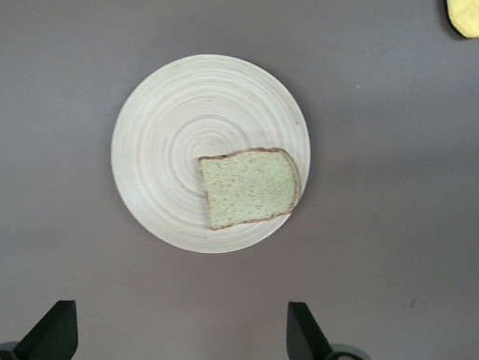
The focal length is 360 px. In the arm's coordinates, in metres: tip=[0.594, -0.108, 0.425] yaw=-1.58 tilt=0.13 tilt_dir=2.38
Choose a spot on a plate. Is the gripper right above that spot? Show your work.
Plate: pixel (206, 104)
Spot straight below the gripper: (220, 181)
Gap right in the picture: about -0.020 m
Gap up in the picture: about 0.117 m
Picture right, in the arm's axes = (cos(yaw), sin(yaw)) = (cos(-1.58), sin(-1.58)) = (-0.009, -1.000)
Picture up, in the arm's axes = (-sin(yaw), cos(yaw)) = (1.000, -0.009)
Move = gap right * picture right + gap up * picture up = -0.020 * (-0.009, -1.000) + 0.117 * (1.000, -0.009) = (0.117, 0.019) m
Target = tip + move = (0.594, -0.108) + (0.117, 0.019) = (0.711, -0.089) m
Distance to move = sqrt(0.117^2 + 0.019^2) = 0.119 m
Lined up (within 0.02 m)? 0.119 >= 0.02, so no
